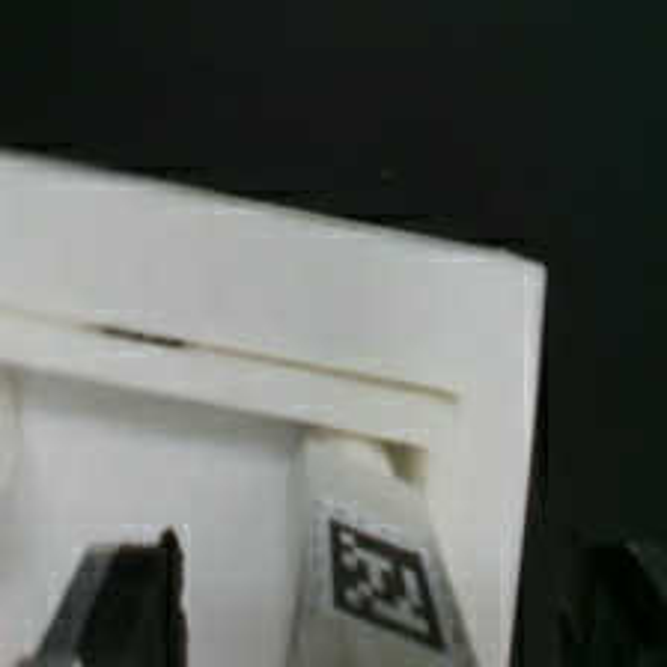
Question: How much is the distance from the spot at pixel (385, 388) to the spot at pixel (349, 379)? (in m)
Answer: 0.01m

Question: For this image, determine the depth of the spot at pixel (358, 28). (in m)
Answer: 0.14m

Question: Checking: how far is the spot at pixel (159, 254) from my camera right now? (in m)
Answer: 0.12m

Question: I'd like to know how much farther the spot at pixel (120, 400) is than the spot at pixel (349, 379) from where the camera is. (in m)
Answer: 0.02m

